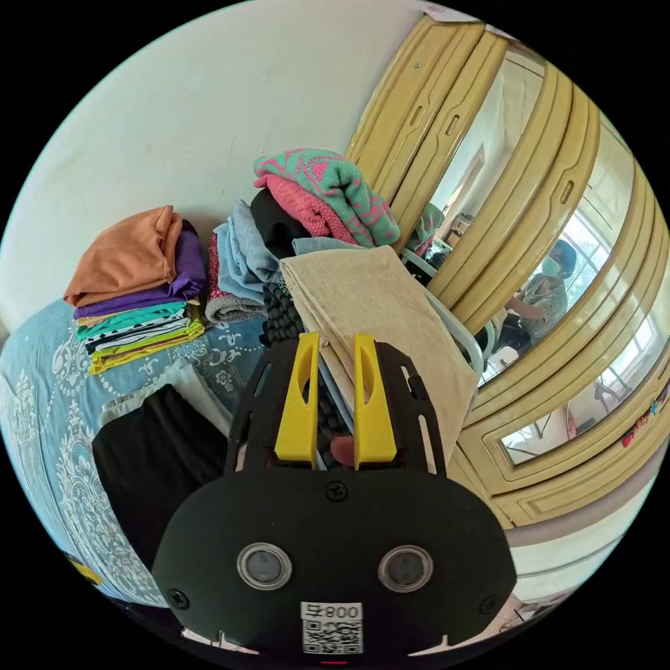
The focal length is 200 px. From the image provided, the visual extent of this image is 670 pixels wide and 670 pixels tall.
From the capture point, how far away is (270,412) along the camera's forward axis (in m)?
0.070

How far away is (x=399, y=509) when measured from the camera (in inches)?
1.55

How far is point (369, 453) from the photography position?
6.0 cm

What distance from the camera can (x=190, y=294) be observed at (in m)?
0.254

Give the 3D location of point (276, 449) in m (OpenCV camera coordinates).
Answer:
(-0.021, 0.038, 0.059)

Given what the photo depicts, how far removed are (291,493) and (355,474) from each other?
0.062 ft

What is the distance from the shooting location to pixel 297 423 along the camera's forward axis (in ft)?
0.222

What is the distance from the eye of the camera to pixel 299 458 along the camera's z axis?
58mm

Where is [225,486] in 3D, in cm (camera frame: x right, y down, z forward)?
(-3.3, 4.3, 4.2)

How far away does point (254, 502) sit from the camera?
0.130 feet

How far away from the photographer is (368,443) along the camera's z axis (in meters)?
0.062

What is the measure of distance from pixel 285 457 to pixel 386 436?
0.036m

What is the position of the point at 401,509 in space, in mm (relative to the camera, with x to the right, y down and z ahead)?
(17, 46, 39)

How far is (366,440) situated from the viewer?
0.063 m
